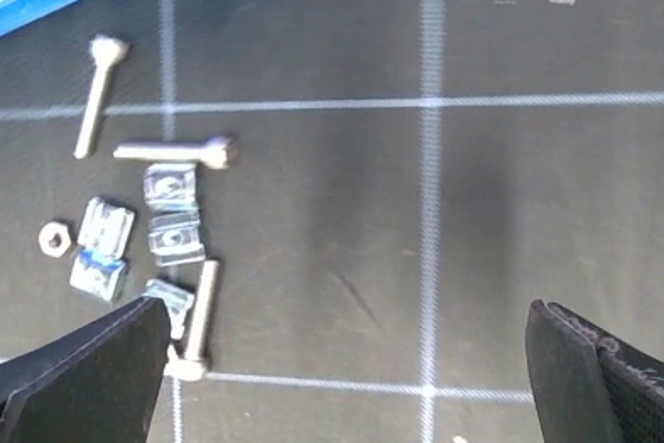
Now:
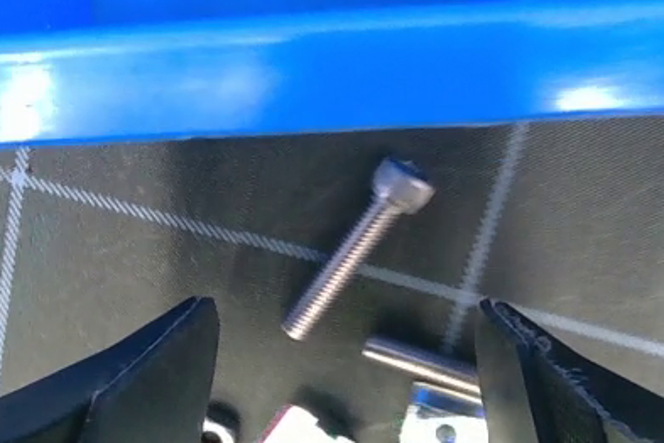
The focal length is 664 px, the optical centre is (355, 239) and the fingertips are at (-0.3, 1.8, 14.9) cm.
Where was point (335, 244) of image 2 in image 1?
[84, 98]
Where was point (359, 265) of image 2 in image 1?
[102, 108]
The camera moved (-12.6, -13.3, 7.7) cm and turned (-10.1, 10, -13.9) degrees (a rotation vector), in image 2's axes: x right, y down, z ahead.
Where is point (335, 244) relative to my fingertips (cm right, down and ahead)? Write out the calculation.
Match in image 1: (84, 98)
Lens distortion: small
Without the rotation = (84, 98) rotated by (10.1, -10, 13.9) degrees = (-21, -138)
Parallax in y = -138 − 244 = -382 px
Pixels from centre = -138 − 239 = -377 px
Depth = (focal length × move down − pixels from centre × move ahead) ÷ parallax = (664 × (-13.3) − (-377) × 7.7) ÷ (-382) = (-8831.2 − (-2902.9)) ÷ (-382) = -5928.3 ÷ (-382) = 15.5 cm
Right of the camera = (x − centre x) × depth ÷ focal length = (335 − 355) × 15.5 ÷ 664 = -0.5 cm
Down from the camera = (y − centre y) × depth ÷ focal length = (244 − 239) × 15.5 ÷ 664 = 0.1 cm
From the fingertips = (right, down, depth) − fingertips = (-0.5, 0.1, 15.5) − (-0.3, 1.8, 14.9) = (-0.2, -1.7, 0.6) cm
Is that point where the fingertips would close? no
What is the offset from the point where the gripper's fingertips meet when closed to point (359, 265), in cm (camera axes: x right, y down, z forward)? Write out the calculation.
Match in image 1: (102, 108)
Lens distortion: small
Without the rotation = (102, 108) rotated by (10.1, -10, 13.9) degrees = (-1, -119)
Parallax in y = -119 − 265 = -384 px
Pixels from centre = -119 − 239 = -358 px
Depth = (focal length × move down − pixels from centre × move ahead) ÷ parallax = (664 × (-13.3) − (-358) × 7.7) ÷ (-384) = (-8831.2 − (-2756.6)) ÷ (-384) = -6074.6 ÷ (-384) = 15.8 cm
Right of the camera = (x − centre x) × depth ÷ focal length = (359 − 355) × 15.8 ÷ 664 = 0.1 cm
Down from the camera = (y − centre y) × depth ÷ focal length = (265 − 239) × 15.8 ÷ 664 = 0.6 cm
From the fingertips = (right, down, depth) − fingertips = (0.1, 0.6, 15.8) − (-0.3, 1.8, 14.9) = (0.4, -1.2, 0.9) cm
Is that point where the fingertips would close? maybe
